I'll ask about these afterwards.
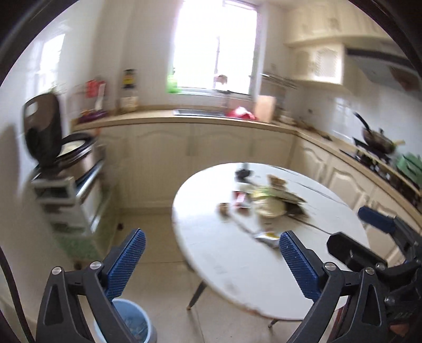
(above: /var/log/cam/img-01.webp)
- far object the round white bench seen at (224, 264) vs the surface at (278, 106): the surface at (278, 106)
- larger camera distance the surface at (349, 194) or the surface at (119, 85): the surface at (119, 85)
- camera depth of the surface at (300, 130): 1363 mm
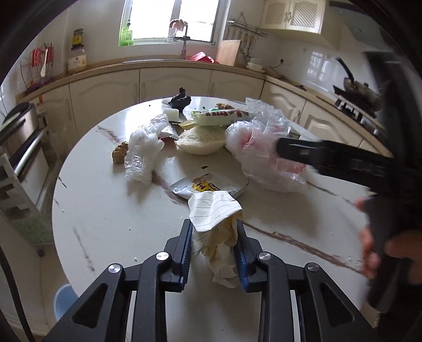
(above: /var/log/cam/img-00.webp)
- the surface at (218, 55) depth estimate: 1085 mm
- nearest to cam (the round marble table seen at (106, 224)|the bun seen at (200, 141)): the round marble table
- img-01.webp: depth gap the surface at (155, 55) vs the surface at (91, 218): 413 mm
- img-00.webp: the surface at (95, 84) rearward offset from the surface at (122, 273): 546 mm
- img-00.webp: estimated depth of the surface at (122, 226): 163 mm
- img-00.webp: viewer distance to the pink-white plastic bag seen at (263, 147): 186 mm
